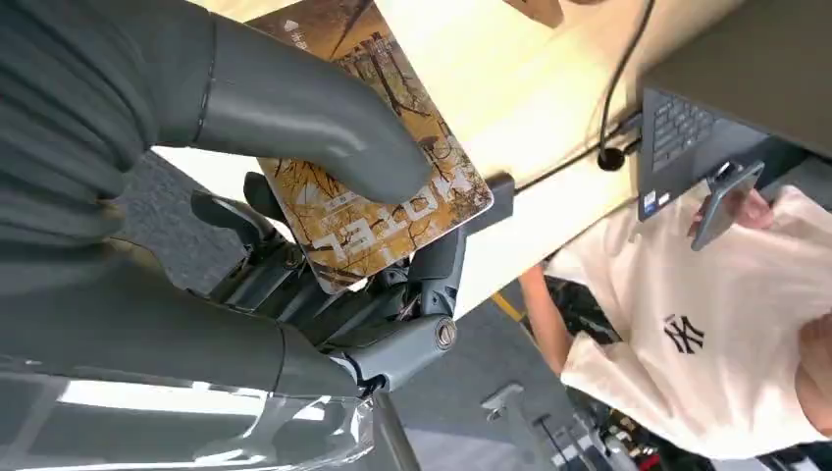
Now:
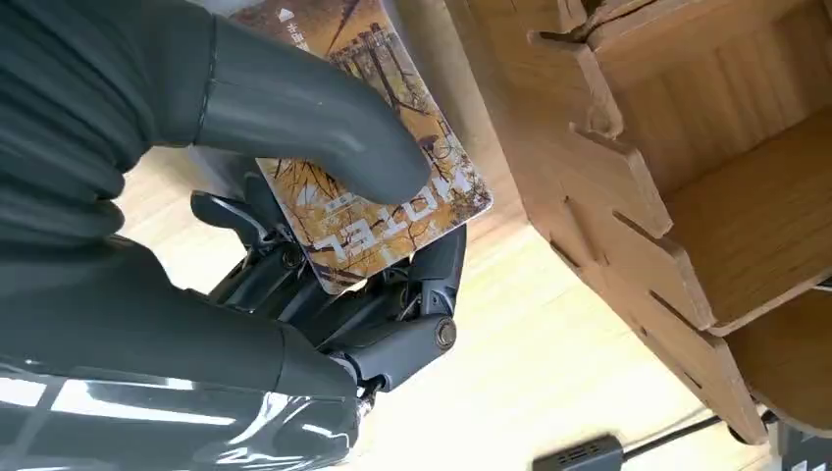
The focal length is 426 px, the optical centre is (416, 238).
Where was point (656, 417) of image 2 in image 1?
[542, 157]
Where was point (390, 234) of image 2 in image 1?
moved
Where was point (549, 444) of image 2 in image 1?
hidden
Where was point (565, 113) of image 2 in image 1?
out of view
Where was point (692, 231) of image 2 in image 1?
out of view
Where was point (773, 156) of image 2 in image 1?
out of view
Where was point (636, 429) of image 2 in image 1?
[526, 169]
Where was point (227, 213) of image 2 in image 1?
moved
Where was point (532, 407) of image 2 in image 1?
hidden
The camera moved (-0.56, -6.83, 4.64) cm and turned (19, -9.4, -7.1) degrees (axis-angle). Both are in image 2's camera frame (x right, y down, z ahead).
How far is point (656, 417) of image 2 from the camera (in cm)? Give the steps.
In image 1: (542, 157)
Lens distortion: small
Corrected for the turn = (542, 157) rotated by (-19, 9.4, 7.1) degrees = (624, 321)
Disparity in y = 321 − 417 = -96 px
Pixels from centre = 321 − 238 = 83 px
Depth = (focal length × move down − pixels from centre × move ahead) / disparity = (426 × (-6.83) − 83 × 4.64) / (-96) = (-2909.58 − 385.12) / (-96) = -3294.7 / (-96) = 34.3 cm
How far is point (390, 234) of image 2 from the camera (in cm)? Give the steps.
In image 1: it moved, so can't triangulate
Estimated depth ≈ 12.2 cm
